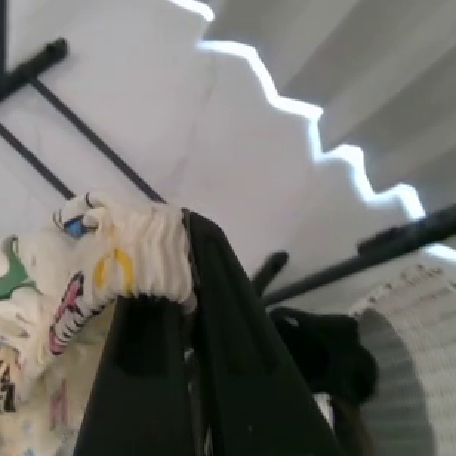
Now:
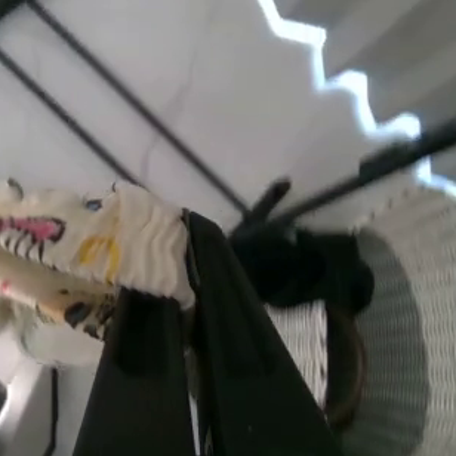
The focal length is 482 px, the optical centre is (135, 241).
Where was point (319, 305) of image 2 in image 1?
[322, 397]
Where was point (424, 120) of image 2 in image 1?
[421, 194]
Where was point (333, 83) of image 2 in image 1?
[330, 155]
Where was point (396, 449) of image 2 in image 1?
out of view
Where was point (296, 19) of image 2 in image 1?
[292, 97]
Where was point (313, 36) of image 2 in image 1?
[308, 110]
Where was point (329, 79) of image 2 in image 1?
[325, 151]
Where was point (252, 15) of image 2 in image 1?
[247, 92]
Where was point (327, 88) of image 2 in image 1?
[324, 159]
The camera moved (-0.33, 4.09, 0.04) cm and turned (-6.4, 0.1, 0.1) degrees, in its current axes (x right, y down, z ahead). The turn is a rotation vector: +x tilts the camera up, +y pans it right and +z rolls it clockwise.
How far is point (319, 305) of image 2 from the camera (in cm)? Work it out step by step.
In image 1: (322, 397)
Lens distortion: small
With the camera's turn undone = (322, 397) rotated by (6.4, -0.1, -0.1) degrees = (316, 339)
Parallax in y = 339 - 305 = 34 px
Pixels from centre = 339 - 241 = 98 px
Depth = (focal length * move down - pixels from centre * move ahead) / parallax = (482 * 4.09 - 98 * 0.04) / 34 = (1971.38 - 3.92) / 34 = 1967.46 / 34 = 57.9 cm
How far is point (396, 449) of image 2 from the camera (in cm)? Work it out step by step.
In image 1: out of view, so can't triangulate
Depth by eye: about 76.5 cm
